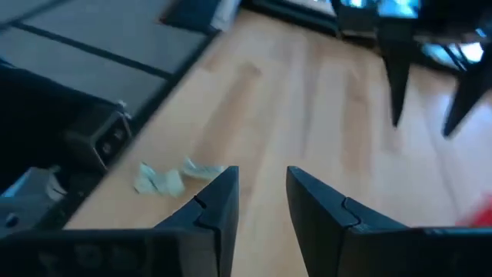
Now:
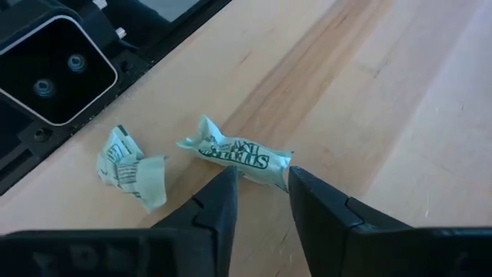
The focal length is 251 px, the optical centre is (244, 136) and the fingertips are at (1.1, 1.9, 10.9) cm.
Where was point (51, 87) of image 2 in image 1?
[109, 147]
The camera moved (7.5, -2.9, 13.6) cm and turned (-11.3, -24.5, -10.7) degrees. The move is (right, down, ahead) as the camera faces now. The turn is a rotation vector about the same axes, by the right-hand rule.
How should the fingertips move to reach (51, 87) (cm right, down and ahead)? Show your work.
In image 1: (109, 147)
Lens distortion: small
With the camera's turn undone = (109, 147) rotated by (11.3, 24.5, 10.7) degrees = (231, 85)
Shift in x = 231 - 51 = 180 px
Pixels from centre = 231 - 244 = -13 px
Depth = (focal length * move right - pixels from centre * move ahead) / shift = (251 * 7.5 - (-13) * 13.6) / 180 = (1882.5 - (-176.8)) / 180 = 2059.3 / 180 = 11.4 cm
Right of the camera: about -8.9 cm
Down from the camera: about -2.3 cm
Offset = (right, down, depth) - fingertips = (-8.9, -2.3, 11.4) - (1.1, 1.9, 10.9) = (-10.0, -4.2, 0.5) cm
Between the fingers? no
